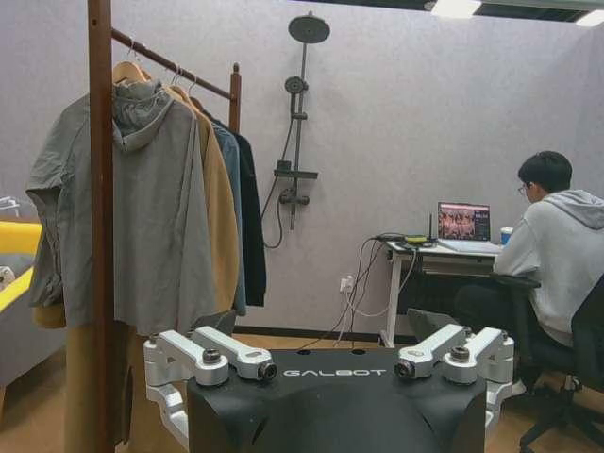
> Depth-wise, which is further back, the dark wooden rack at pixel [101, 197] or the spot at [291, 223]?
The spot at [291, 223].
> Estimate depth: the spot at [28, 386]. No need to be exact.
171 cm.
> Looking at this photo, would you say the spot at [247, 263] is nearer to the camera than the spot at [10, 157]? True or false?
True.
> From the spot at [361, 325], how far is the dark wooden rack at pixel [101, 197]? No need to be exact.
195 cm.
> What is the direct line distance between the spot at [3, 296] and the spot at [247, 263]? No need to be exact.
100 cm.
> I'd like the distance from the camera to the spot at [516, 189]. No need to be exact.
238 cm.
